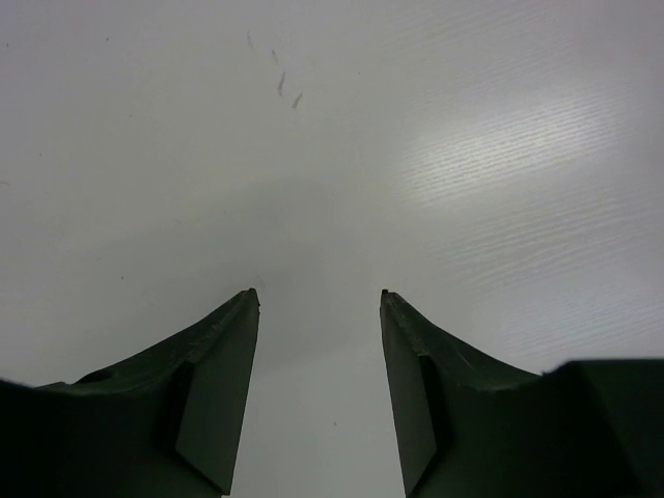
What depth would a depth sensor at the camera report for pixel column 557, row 256? A rough figure will do. -> 303 mm
what depth is pixel column 520, row 111 at
A rough figure will do. -> 292 mm
I'm wondering how far pixel column 357, row 342 is from pixel column 557, row 256. A rough figure will do. -> 166 mm
Is pixel column 337, row 77 less than 500 mm from the camera? Answer yes or no. -> yes
What depth does the camera see pixel column 357, row 342 at? A rough figure will do. -> 324 mm
